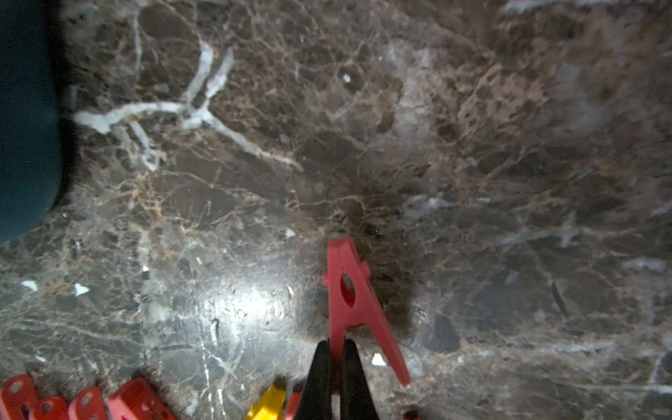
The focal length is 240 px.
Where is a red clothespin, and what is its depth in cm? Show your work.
Location: (355, 309)
Endpoints: (329, 327), (381, 307)
Apparent size = √((381 − 329)² + (327 − 307)²) = 56 px
Real size ≈ 1.9 cm
Depth = focal length × real size / apparent size = 240 × 1.9 / 56 = 8.1 cm
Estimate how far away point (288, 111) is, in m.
0.095
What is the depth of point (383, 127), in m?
0.093
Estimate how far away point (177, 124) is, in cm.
9.9
